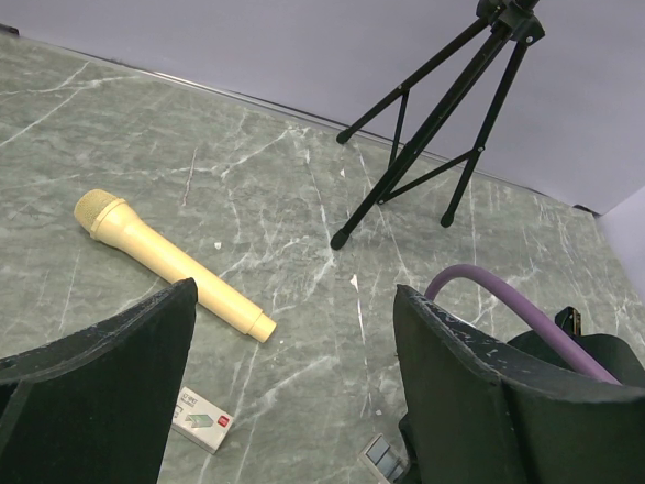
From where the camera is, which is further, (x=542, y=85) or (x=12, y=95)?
(x=542, y=85)

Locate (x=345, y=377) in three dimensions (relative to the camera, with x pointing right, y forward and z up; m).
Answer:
(0.025, 0.468, -0.148)

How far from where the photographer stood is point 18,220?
1.382 ft

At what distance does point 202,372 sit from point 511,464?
387 millimetres

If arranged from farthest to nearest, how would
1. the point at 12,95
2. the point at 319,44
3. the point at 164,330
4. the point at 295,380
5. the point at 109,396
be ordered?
the point at 319,44
the point at 12,95
the point at 295,380
the point at 164,330
the point at 109,396

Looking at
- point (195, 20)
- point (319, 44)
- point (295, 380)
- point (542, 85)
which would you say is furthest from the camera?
point (542, 85)

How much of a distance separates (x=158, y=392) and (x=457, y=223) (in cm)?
65.7

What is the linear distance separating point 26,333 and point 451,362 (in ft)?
1.322

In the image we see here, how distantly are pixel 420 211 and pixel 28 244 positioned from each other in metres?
0.529

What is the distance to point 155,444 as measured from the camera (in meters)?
0.112

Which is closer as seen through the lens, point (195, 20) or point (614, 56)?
point (195, 20)

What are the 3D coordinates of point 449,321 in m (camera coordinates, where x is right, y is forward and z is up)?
(0.032, 0.109, -0.020)

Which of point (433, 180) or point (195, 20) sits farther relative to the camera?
point (433, 180)

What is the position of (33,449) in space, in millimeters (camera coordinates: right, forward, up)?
(-44, 64, -32)

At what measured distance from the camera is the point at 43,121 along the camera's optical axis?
50.3cm

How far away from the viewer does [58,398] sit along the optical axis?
70 millimetres

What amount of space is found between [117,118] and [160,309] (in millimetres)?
523

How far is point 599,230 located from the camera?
89.7 centimetres

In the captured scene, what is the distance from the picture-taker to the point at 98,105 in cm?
55.1

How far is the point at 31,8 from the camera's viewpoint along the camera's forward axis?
1.856 feet

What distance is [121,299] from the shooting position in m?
0.419

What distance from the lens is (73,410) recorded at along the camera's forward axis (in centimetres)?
7.4

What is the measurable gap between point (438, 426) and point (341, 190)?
0.560m
